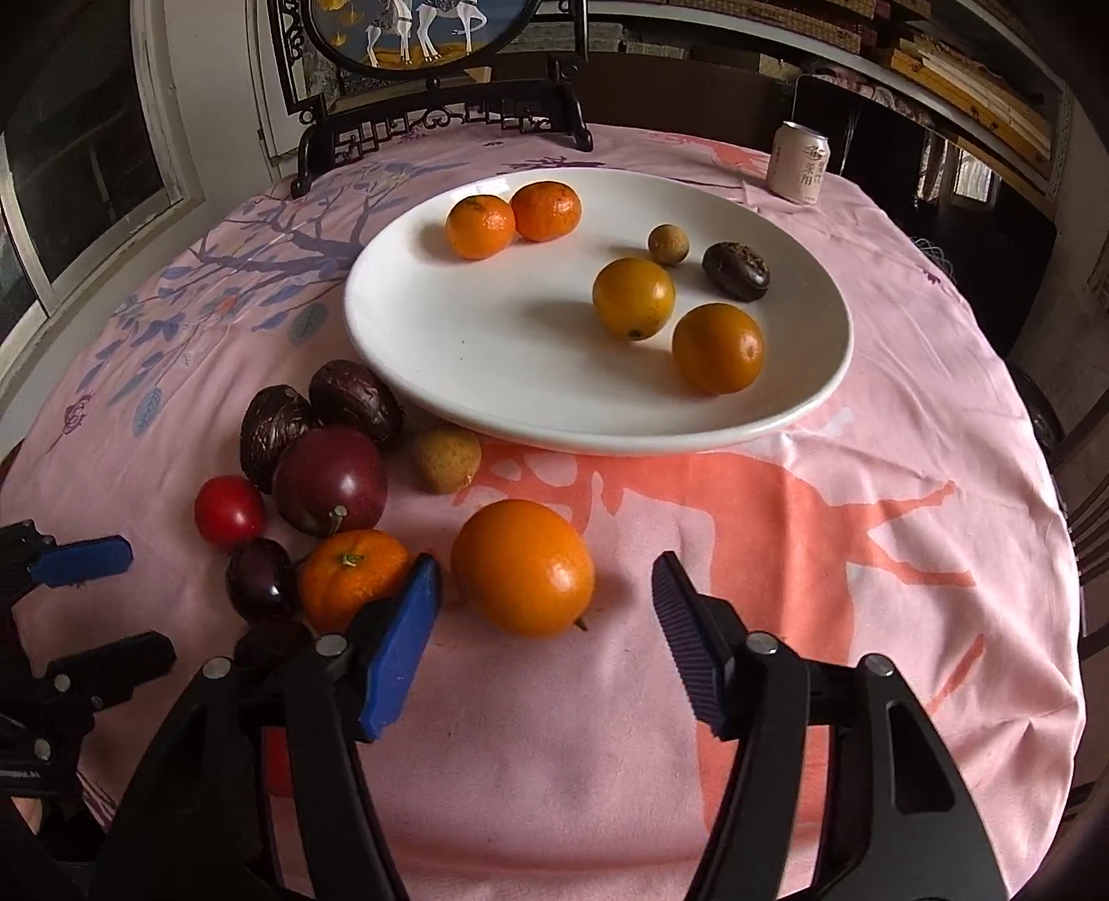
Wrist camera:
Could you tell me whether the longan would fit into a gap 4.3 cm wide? Yes.
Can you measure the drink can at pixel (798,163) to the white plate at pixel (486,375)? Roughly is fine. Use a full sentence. The real-world distance between the drink can and the white plate is approximately 42 cm.
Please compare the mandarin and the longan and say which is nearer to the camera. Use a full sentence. Comparing how far the mandarin and the longan are from the camera, the nearer is the mandarin.
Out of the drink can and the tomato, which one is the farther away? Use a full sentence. When the drink can and the tomato are compared by camera distance, the farther is the drink can.
